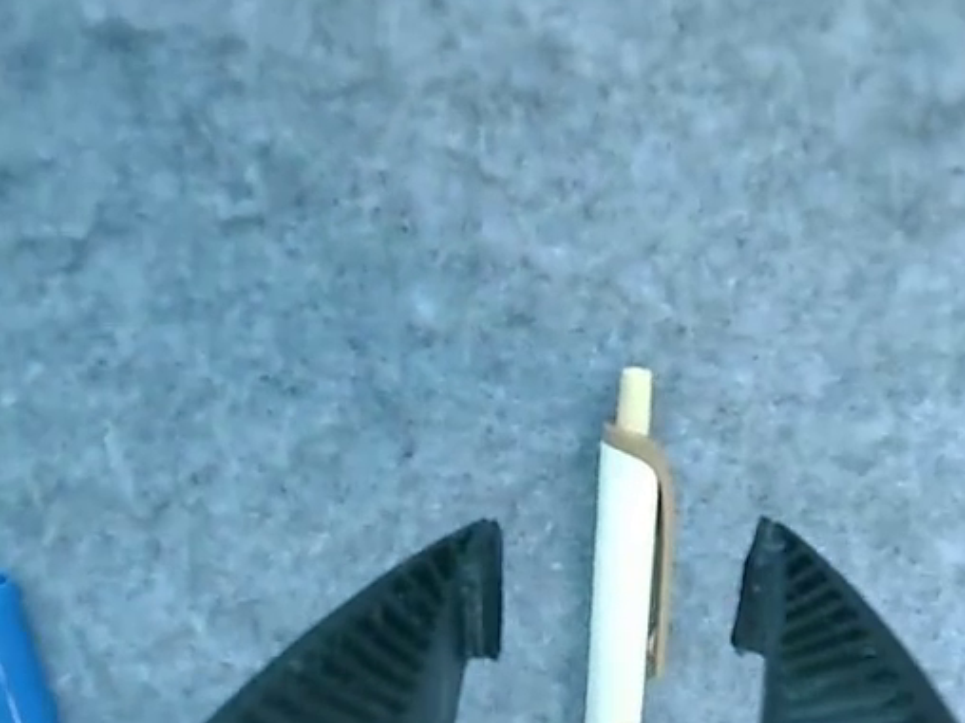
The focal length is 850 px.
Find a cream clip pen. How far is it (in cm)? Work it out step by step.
Pixel: (624, 661)
Endpoints: (590, 602), (666, 606)
Size in pixels = sqrt((666 - 590)^2 + (606 - 602)^2) = 76 px
Actual size ≈ 1.4 cm
Distance from the camera = focal length * actual size / size in pixels = 850 * 1.4 / 76 = 15.7 cm
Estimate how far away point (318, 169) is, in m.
0.149
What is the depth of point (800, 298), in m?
0.150
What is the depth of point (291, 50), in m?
0.146
